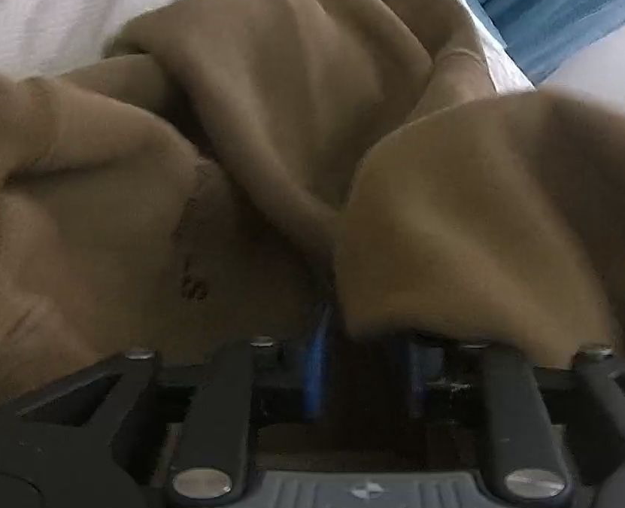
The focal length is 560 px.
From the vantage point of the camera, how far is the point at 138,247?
8.08 inches

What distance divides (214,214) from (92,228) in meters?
0.060

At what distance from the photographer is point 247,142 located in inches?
9.53

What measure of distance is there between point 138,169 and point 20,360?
0.294 feet

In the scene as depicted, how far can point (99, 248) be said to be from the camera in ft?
0.628

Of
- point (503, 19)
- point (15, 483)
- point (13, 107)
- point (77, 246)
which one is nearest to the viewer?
point (15, 483)

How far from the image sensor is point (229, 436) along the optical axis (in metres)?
0.077

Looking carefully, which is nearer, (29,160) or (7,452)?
(7,452)

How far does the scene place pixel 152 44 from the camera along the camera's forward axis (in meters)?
0.242

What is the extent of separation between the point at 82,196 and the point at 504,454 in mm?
163

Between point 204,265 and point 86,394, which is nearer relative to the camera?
point 86,394

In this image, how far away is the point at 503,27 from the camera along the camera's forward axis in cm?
204.3

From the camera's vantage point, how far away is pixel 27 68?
22.6 centimetres

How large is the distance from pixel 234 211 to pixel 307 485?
18.6 cm

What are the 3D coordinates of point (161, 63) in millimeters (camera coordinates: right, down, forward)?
(-70, -85, 241)

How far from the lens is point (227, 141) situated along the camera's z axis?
0.242m

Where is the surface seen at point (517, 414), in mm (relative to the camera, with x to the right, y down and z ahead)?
(29, 24, 77)

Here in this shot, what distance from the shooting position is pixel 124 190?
19.8 cm

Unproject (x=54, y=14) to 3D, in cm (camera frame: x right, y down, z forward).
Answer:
(-14.1, -12.1, 25.8)

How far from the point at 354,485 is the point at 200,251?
17.2 cm

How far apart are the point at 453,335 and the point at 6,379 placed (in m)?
0.114

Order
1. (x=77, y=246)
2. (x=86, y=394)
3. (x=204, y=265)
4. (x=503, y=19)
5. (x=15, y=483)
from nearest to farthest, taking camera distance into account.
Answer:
(x=15, y=483), (x=86, y=394), (x=77, y=246), (x=204, y=265), (x=503, y=19)

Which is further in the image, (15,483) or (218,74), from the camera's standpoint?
(218,74)
